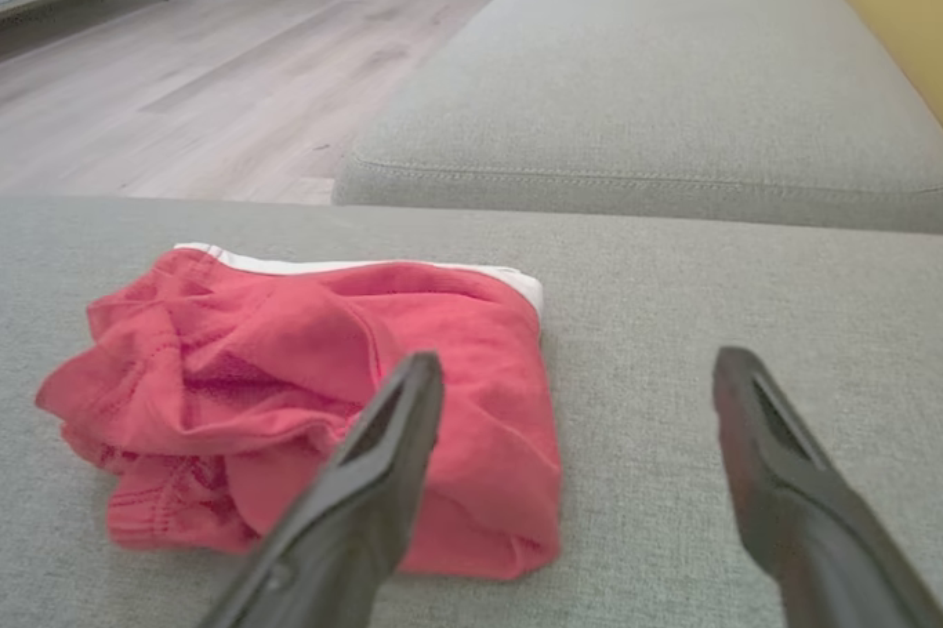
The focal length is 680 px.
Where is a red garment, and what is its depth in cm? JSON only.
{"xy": [213, 395], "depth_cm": 20.1}
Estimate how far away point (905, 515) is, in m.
0.221
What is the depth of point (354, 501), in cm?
7.8
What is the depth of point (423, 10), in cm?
248.2
